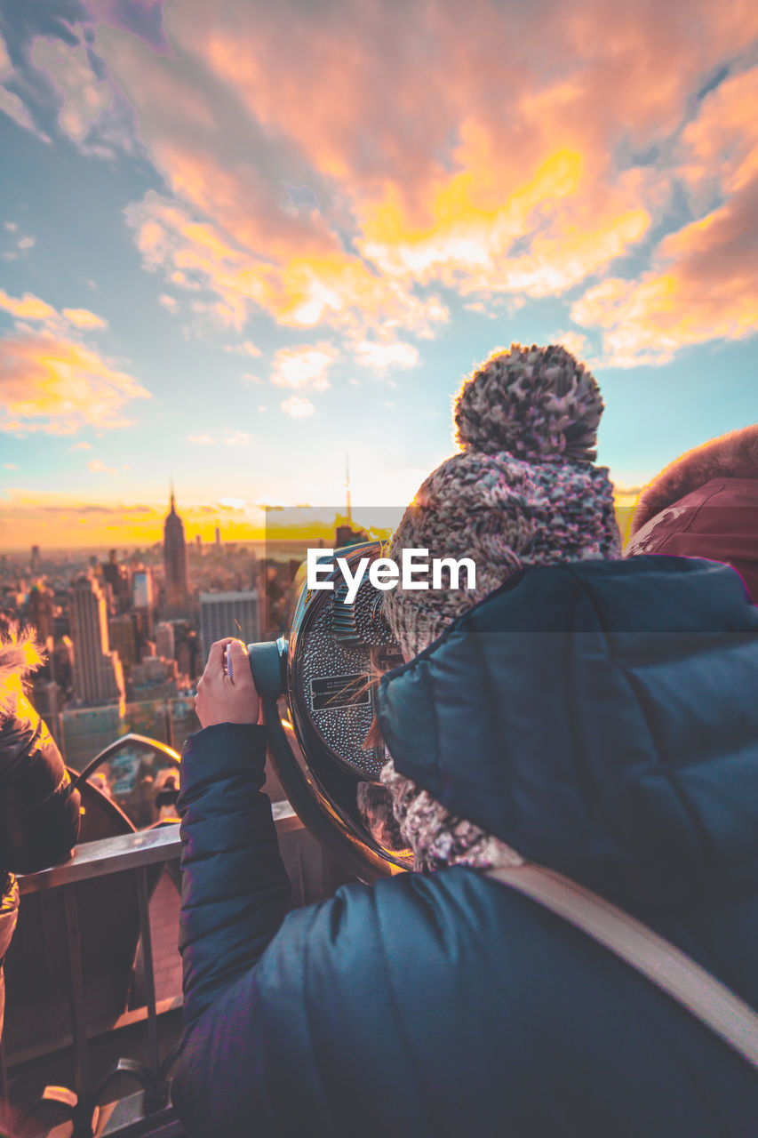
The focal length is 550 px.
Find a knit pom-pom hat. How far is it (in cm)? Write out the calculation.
Position in the image: (509, 487)
Endpoints: (409, 655), (579, 364)
Span in pixels = sqrt((579 - 409)^2 + (655 - 364)^2) = 337 px
Real span ≈ 31.3 cm
Distance = focal length * real span / span in pixels = 550 * 31.3 / 337 = 51.1 cm
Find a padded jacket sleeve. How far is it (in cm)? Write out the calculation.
Position in the image: (227, 861)
Endpoints: (187, 1035), (231, 723)
Span in pixels = sqrt((231 - 187)^2 + (1035 - 723)^2) = 315 px
Real span ≈ 35.0 cm
Distance = focal length * real span / span in pixels = 550 * 35.0 / 315 = 61.1 cm
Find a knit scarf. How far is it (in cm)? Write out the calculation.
Position in the image: (441, 829)
Endpoints: (380, 776), (522, 864)
Span in pixels = sqrt((522 - 380)^2 + (864 - 776)^2) = 167 px
Real span ≈ 15.3 cm
Distance = focal length * real span / span in pixels = 550 * 15.3 / 167 = 50.4 cm
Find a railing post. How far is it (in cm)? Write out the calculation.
Position in the image: (147, 965)
Endpoints: (142, 865), (156, 1074)
Span in pixels = sqrt((156 - 142)^2 + (1074 - 865)^2) = 209 px
Real span ≈ 40.2 cm
Distance = focal length * real span / span in pixels = 550 * 40.2 / 209 = 105.8 cm
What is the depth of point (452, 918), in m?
0.46
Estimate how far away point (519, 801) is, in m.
0.45
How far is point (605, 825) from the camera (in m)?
0.43
